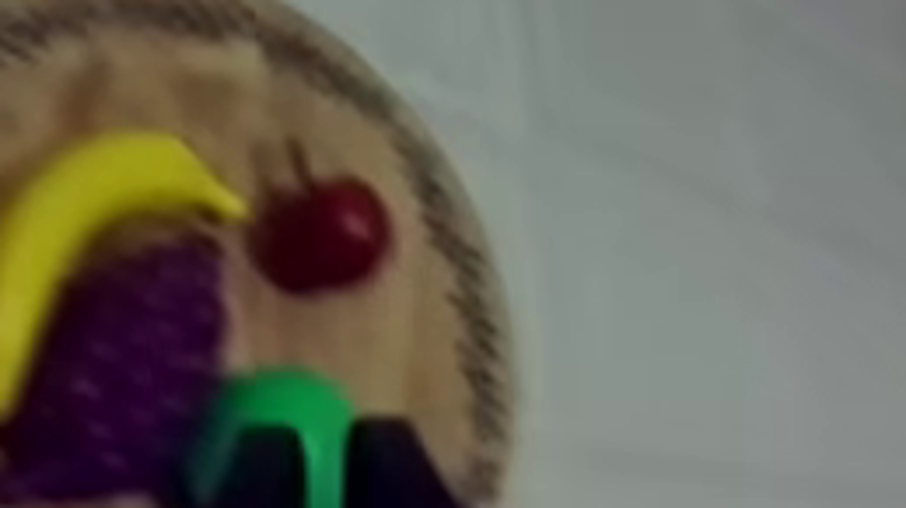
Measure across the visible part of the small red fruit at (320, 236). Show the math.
Real size ≈ 5.4 cm
Edges: (293, 293), (349, 180)
Apparent size = √((349 − 293)² + (293 − 180)²) = 126 px
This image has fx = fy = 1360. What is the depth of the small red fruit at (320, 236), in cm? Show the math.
Depth = focal length × real size ÷ apparent size = 1360 × 5.4 ÷ 126 = 58.3 cm
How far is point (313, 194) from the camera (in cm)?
57.9
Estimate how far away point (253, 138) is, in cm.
60.8
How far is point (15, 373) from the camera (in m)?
0.467
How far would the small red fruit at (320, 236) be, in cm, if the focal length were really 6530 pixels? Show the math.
Depth = focal length × real size ÷ apparent size = 6530 × 5.4 ÷ 126 = 279.9 cm
